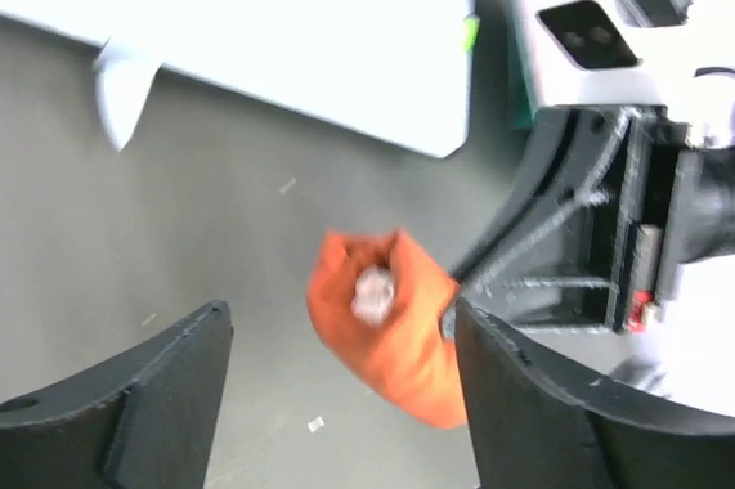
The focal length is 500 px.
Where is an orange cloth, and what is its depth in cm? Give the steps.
Position in the image: (403, 360)
Edge pixels: (379, 237), (389, 401)
Size in the image = sqrt((389 - 379)^2 + (401 - 237)^2) = 164 px
Real size: about 7.0 cm
Depth = focal length * real size / size in the image = 500 * 7.0 / 164 = 21.3 cm
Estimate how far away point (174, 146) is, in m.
0.36
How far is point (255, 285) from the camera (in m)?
0.37
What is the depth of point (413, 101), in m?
0.45
